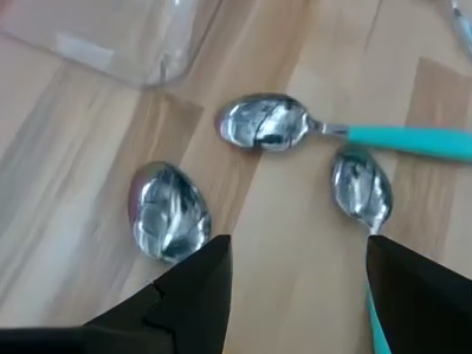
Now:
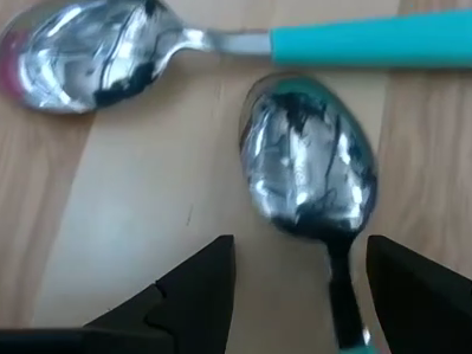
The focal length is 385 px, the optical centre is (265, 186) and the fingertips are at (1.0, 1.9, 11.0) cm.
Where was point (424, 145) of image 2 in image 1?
[412, 190]
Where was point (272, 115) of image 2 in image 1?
[343, 164]
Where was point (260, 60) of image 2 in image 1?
[342, 139]
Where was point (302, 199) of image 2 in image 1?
[360, 204]
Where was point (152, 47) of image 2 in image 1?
[292, 125]
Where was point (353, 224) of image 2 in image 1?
[380, 219]
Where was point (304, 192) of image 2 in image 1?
[359, 204]
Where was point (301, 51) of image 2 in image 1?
[361, 137]
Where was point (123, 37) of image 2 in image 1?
[269, 118]
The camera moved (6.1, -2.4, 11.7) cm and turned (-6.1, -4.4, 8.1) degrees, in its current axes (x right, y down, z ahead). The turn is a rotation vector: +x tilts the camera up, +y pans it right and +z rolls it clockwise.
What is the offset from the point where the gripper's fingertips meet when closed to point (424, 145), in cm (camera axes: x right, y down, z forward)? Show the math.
In image 1: (412, 190)
Lens distortion: small, but the shift is too small to rely on once the turn is undone
Depth by eye ~ 12.1 cm
Right of the camera = (x - centre x) * depth / focal length = (424 - 265) * 12.1 / 385 = 5.0 cm
Down from the camera = (y - centre y) * depth / focal length = (145 - 186) * 12.1 / 385 = -1.3 cm
From the fingertips = (right, down, depth) - fingertips = (5.0, -1.3, 12.1) - (1.0, 1.9, 11.0) = (4.0, -3.2, 1.1) cm
Between the fingers? no
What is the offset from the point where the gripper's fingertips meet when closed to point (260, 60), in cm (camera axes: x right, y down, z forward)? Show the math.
In image 1: (342, 139)
Lens distortion: small
Without the rotation = (342, 139) rotated by (6.1, 4.4, -8.1) degrees = (364, 83)
Parallax in x = 364 - 260 = 104 px
Pixels from centre = 364 - 265 = 99 px
Depth = (focal length * move right - pixels from centre * move ahead) / parallax = (385 * 6.1 - 99 * 11.7) / 104 = (2348.5 - 1158.3) / 104 = 1190.2 / 104 = 11.4 cm
Right of the camera = (x - centre x) * depth / focal length = (260 - 265) * 11.4 / 385 = -0.1 cm
Down from the camera = (y - centre y) * depth / focal length = (60 - 186) * 11.4 / 385 = -3.7 cm
From the fingertips = (right, down, depth) - fingertips = (-0.1, -3.7, 11.4) - (1.0, 1.9, 11.0) = (-1.1, -5.6, 0.4) cm
Between the fingers? no
